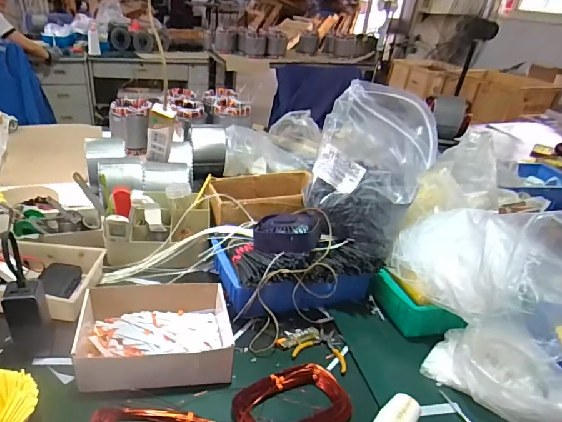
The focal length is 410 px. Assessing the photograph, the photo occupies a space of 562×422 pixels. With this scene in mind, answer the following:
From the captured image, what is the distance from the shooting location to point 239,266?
79.2cm

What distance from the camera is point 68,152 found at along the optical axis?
1461mm

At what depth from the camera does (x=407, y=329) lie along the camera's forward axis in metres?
0.804

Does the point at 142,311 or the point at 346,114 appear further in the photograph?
the point at 346,114

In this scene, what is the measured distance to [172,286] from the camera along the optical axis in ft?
2.387

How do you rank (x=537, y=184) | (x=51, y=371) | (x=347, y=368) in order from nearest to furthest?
(x=51, y=371) < (x=347, y=368) < (x=537, y=184)

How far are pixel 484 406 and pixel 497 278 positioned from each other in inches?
8.13

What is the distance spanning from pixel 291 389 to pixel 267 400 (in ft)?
0.138

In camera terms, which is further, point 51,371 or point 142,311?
point 142,311

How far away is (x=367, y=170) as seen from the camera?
0.896m

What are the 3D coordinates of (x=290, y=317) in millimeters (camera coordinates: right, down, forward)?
(15, 209, 800)

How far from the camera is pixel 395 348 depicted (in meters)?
0.772

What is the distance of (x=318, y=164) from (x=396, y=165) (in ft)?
0.513

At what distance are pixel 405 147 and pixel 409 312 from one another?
31.9 centimetres

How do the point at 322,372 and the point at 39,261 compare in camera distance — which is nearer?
the point at 322,372

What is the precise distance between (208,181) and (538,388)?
2.463 ft

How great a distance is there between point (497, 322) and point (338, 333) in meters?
0.253

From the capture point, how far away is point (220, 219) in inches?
36.65

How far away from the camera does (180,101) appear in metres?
1.611

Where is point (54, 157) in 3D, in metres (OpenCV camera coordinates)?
(-0.814, -0.194, 1.416)

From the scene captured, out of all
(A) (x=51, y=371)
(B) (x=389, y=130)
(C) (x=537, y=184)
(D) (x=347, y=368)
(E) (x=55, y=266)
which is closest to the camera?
(A) (x=51, y=371)

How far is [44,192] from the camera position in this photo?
1.171 meters

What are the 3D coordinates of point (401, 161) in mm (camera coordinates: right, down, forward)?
(229, -91, 888)
